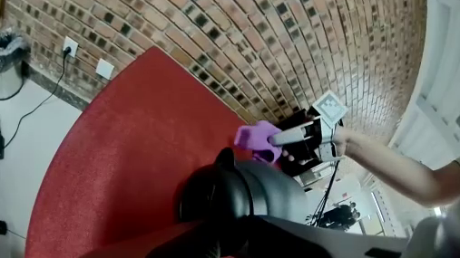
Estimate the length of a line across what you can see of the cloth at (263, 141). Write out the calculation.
Real size ~ 11.1 cm
Edge pixels: (237, 129), (281, 149)
Size in the image = sqrt((281 - 237)**2 + (149 - 129)**2) = 48 px
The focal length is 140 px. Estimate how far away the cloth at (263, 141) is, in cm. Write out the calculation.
Distance from the camera = focal length * real size / size in the image = 140 * 11.1 / 48 = 32.4 cm
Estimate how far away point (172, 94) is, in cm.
28.4
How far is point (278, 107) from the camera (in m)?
0.879
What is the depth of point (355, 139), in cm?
24.6
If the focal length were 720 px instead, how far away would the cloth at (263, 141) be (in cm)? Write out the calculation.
Distance from the camera = focal length * real size / size in the image = 720 * 11.1 / 48 = 166.5 cm
